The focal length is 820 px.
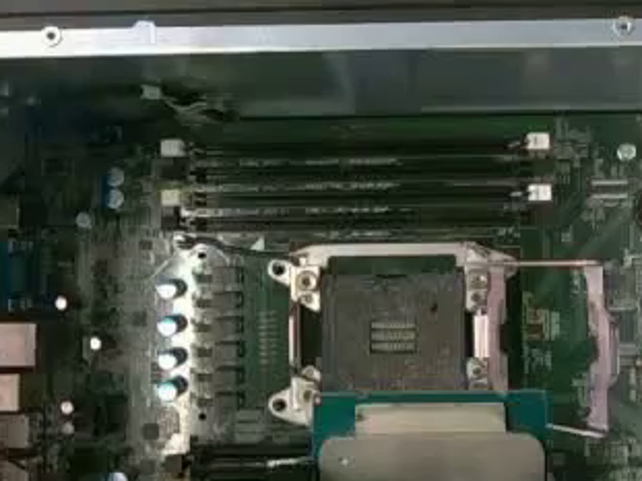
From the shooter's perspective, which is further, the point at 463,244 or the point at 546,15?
the point at 463,244

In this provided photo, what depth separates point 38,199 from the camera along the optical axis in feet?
1.160

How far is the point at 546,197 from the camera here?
31.8cm

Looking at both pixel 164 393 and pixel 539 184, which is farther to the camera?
pixel 164 393

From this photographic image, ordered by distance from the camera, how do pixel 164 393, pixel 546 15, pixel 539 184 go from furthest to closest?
pixel 164 393 → pixel 539 184 → pixel 546 15

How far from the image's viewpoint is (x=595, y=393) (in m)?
0.332

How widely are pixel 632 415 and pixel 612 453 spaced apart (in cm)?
1.7

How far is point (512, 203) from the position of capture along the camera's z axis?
33.2cm

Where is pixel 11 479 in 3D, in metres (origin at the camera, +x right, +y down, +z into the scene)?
(-0.121, 0.094, 0.338)

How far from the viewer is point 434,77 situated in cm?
27.0

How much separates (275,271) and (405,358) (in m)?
0.064

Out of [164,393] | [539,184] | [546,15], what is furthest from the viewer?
[164,393]

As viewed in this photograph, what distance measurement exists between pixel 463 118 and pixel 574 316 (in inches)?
3.69

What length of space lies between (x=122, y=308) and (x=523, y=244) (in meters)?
0.168

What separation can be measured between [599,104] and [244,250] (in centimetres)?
15.7

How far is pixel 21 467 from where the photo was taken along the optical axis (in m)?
0.339

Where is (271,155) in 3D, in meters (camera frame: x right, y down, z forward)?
(-0.020, -0.036, 0.344)

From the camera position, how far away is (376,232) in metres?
0.340

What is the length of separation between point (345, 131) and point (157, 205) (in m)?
0.085

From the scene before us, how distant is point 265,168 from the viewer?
1.129 feet

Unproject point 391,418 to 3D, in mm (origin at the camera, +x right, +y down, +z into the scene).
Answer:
(14, 34, 162)

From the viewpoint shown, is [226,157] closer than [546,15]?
No

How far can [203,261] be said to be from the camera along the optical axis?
0.347 m
